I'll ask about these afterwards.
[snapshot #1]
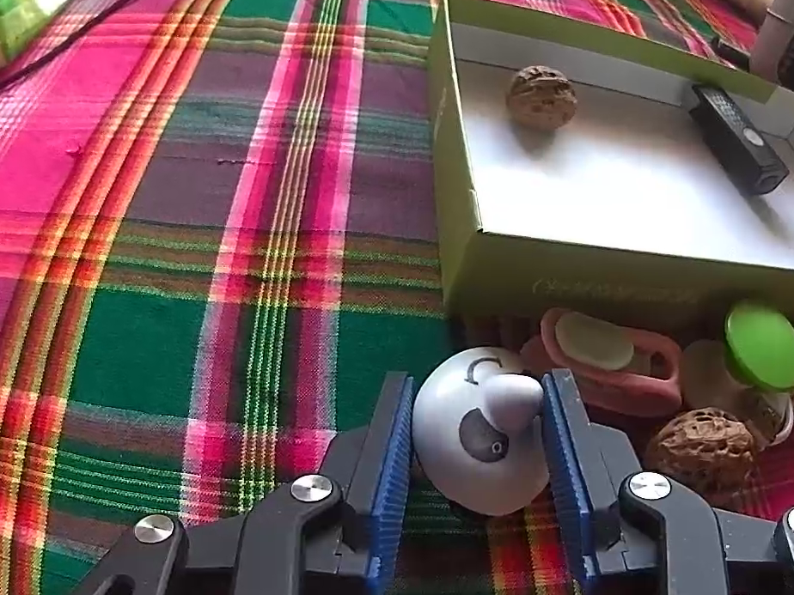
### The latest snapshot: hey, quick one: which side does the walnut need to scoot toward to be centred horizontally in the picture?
left

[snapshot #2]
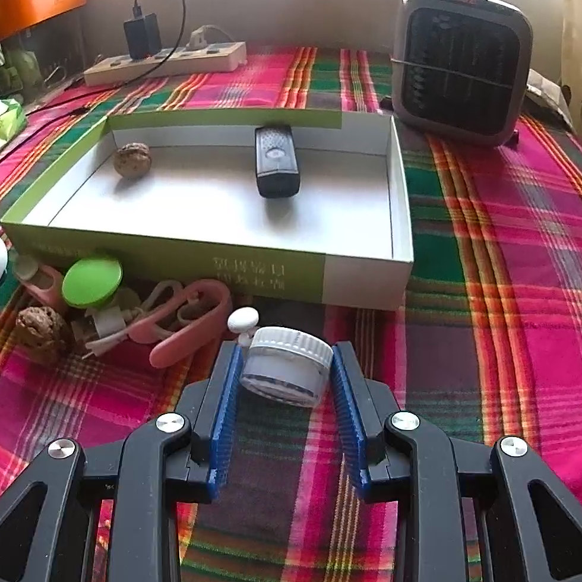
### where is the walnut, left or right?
left

